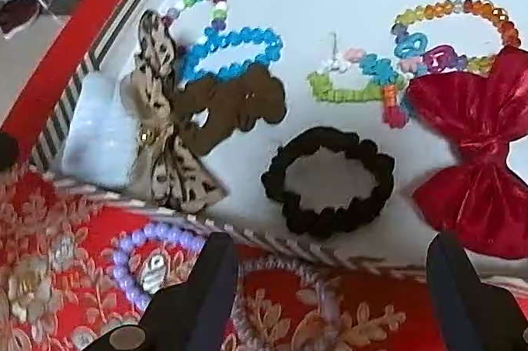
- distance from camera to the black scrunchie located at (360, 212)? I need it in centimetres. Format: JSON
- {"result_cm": 23.3}
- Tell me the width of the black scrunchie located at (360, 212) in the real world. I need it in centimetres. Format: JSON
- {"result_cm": 5.9}
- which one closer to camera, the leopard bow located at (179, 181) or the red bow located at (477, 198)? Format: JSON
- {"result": "red bow"}
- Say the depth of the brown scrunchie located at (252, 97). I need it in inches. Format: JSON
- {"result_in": 11.2}
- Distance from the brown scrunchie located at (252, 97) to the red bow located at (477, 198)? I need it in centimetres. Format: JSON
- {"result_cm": 14.4}
